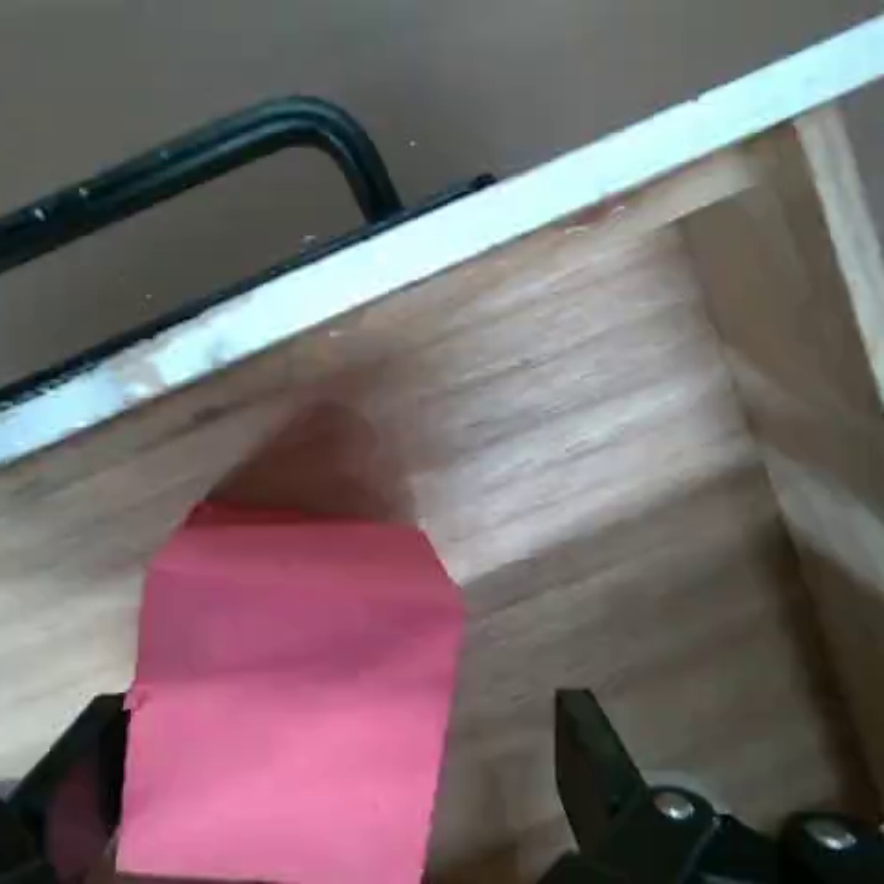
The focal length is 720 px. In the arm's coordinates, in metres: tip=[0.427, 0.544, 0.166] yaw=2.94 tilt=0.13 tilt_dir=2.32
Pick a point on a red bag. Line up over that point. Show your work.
Red bag: pixel (271, 647)
Where the gripper would land: (351, 694)
Offset right in the image ~ -0.016 m
Offset up in the image ~ 0.022 m
Image right, in the arm's axes = (cos(yaw), sin(yaw)) = (cos(2.94), sin(2.94)) = (-0.980, 0.200)
Image up, in the arm's axes = (-sin(yaw), cos(yaw)) = (-0.200, -0.980)
Move = offset right * image right + offset up * image up = -0.016 * (-0.980, 0.200) + 0.022 * (-0.200, -0.980) = (0.011, -0.025) m
Target = tip + move = (0.427, 0.544) + (0.011, -0.025) = (0.438, 0.519) m
Distance to move = sqrt(0.011**2 + (-0.025)**2) = 0.027 m
Lined up before the move (within 0.02 m)? 0.027 >= 0.02, so no
